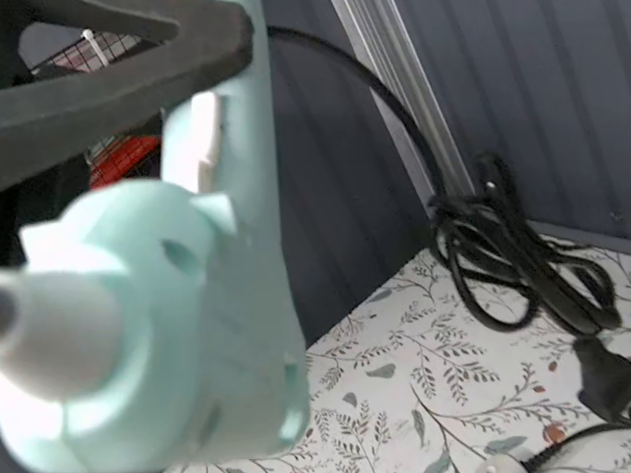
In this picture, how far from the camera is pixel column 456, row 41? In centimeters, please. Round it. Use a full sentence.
The distance between the lens and pixel column 456, row 41 is 69 centimeters.
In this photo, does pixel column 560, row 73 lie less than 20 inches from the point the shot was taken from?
no
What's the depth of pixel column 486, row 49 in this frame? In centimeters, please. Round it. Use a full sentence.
From where the picture was taken, pixel column 486, row 49 is about 66 centimeters away.
